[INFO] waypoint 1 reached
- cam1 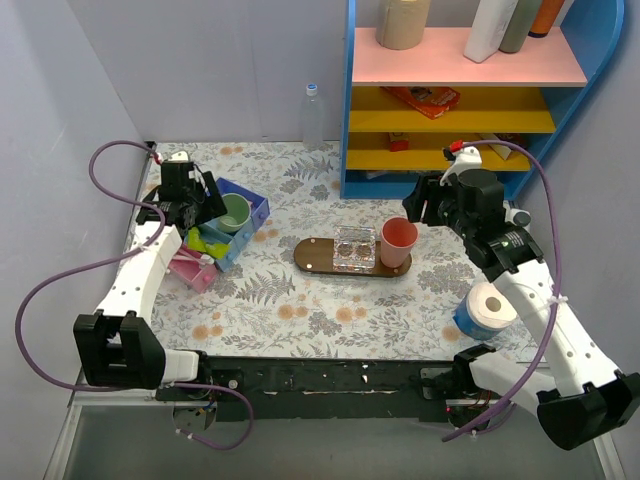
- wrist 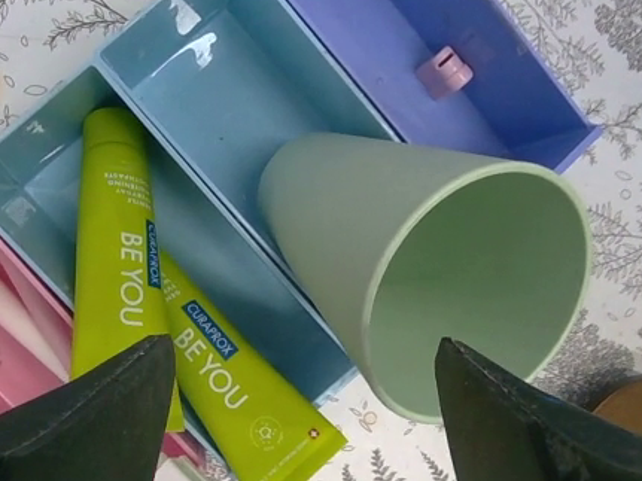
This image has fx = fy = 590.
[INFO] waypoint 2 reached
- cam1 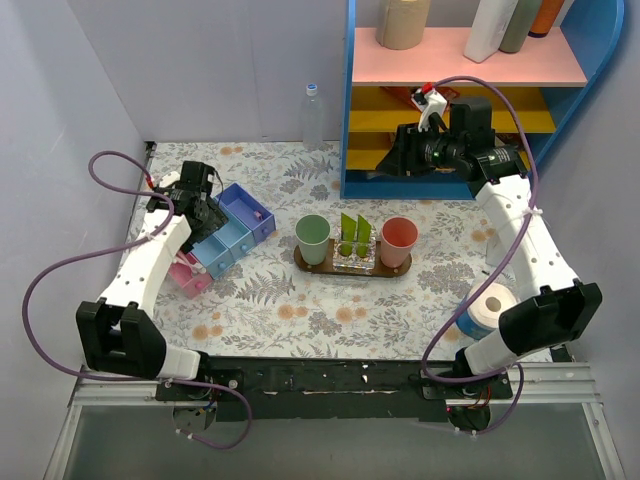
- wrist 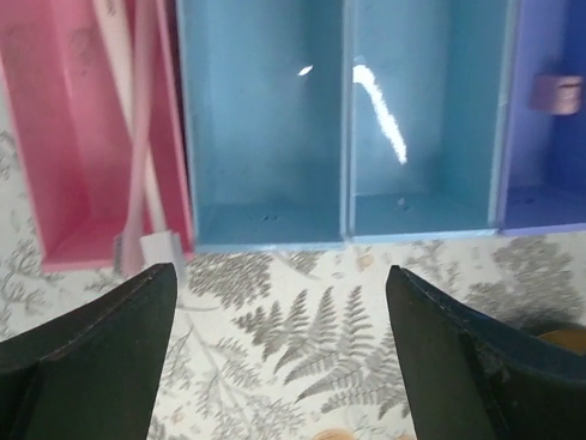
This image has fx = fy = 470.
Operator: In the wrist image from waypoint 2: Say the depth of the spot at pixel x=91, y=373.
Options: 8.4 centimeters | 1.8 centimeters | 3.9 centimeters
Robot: 8.4 centimeters
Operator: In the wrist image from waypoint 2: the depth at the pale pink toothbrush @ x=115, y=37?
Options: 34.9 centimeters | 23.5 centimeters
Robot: 23.5 centimeters
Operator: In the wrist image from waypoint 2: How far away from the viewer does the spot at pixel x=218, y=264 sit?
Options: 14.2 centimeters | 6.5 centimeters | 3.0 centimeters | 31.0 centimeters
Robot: 31.0 centimeters
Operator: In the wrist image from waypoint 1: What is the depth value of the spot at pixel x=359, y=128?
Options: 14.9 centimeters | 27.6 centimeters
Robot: 27.6 centimeters
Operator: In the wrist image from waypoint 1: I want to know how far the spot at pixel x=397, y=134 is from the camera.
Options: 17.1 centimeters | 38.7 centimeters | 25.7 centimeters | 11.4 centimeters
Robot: 25.7 centimeters
